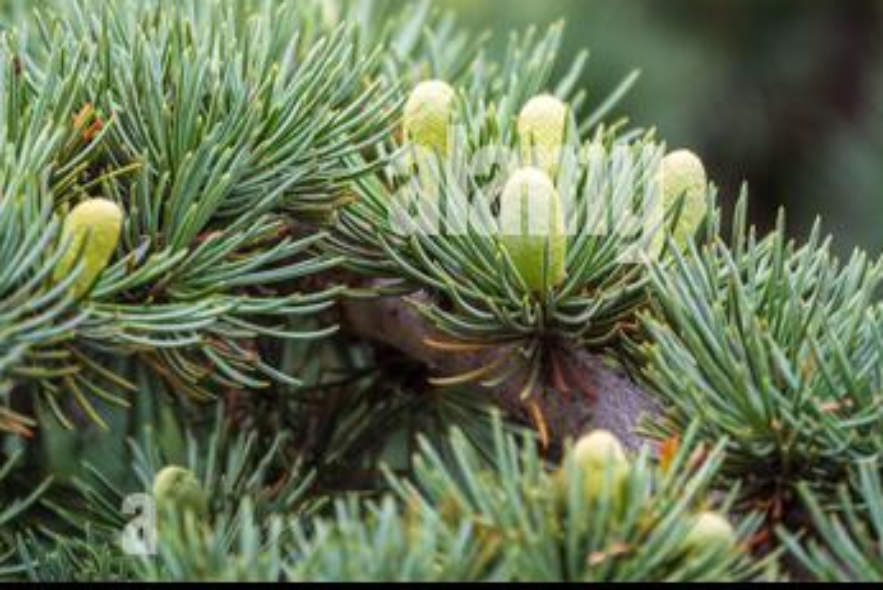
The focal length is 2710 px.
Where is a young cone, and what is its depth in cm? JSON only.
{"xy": [534, 228], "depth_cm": 58.7}
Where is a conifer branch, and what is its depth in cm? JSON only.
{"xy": [509, 379], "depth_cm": 61.6}
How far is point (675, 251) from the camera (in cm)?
59.6
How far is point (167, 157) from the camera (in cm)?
60.0
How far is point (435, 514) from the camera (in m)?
0.548
